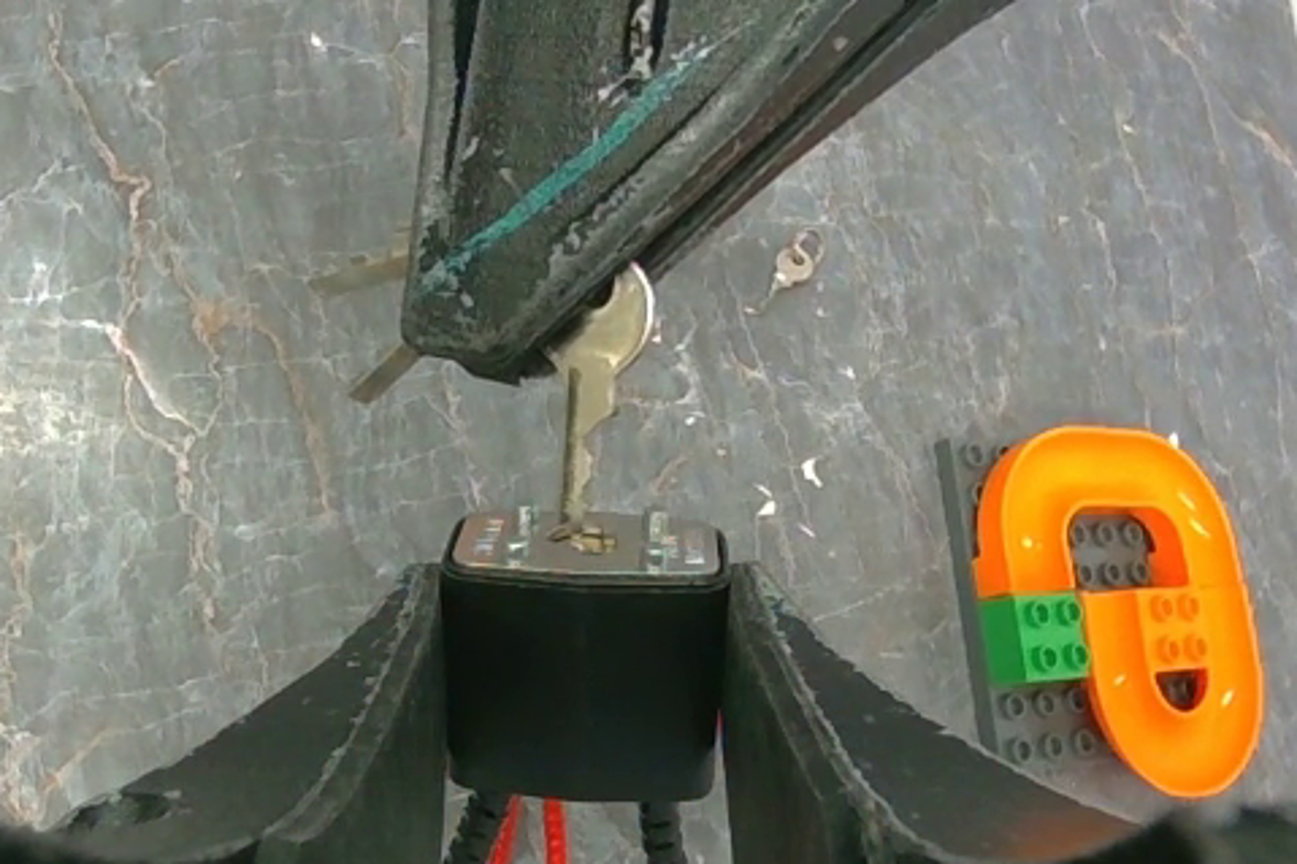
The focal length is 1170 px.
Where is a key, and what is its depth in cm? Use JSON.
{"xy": [605, 342], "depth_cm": 13.2}
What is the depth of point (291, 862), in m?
0.063
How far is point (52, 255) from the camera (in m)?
0.334
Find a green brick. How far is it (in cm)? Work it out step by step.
Pixel: (1035, 637)
Endpoints: (986, 644), (1083, 633)
Apparent size = √((1083 − 986)² + (644 − 633)²) = 98 px
True size ≈ 3.6 cm
Distance from the camera = focal length × true size / apparent size = 1170 × 3.6 / 98 = 43.0 cm
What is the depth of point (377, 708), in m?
0.096
